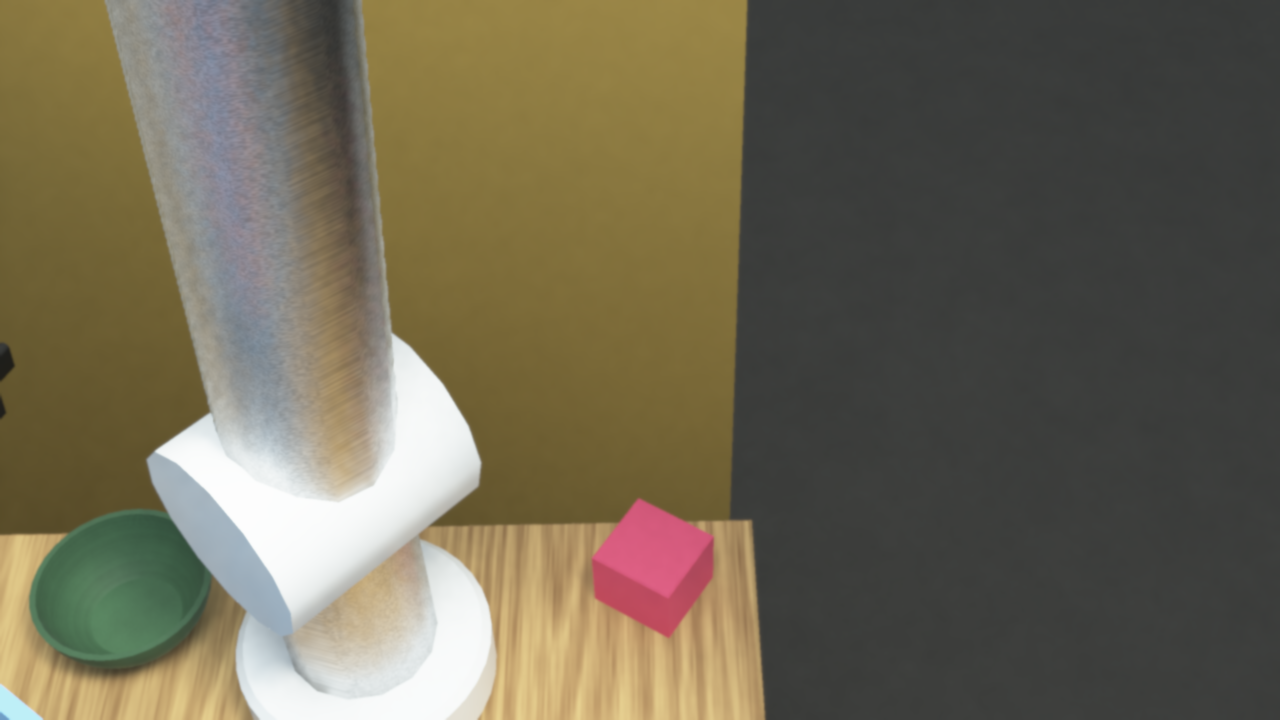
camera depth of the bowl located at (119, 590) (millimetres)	800
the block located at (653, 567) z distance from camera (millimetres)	763
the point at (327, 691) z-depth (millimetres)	722
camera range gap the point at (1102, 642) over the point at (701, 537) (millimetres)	987
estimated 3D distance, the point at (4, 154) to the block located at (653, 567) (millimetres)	539
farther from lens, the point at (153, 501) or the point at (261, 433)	point at (153, 501)
